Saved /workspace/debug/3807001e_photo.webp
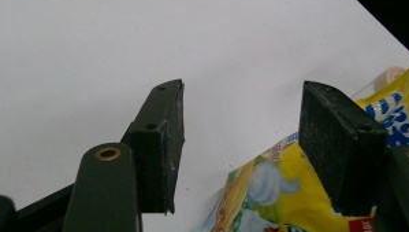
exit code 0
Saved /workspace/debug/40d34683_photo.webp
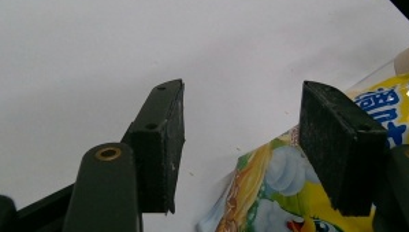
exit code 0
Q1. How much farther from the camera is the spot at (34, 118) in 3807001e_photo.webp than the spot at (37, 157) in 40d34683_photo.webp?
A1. 42 mm

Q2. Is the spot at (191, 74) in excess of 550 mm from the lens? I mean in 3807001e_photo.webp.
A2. no

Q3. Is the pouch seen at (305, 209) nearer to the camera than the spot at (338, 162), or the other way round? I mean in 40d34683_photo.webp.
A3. the spot at (338, 162)

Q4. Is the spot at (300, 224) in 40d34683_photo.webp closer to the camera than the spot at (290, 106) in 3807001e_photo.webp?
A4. yes

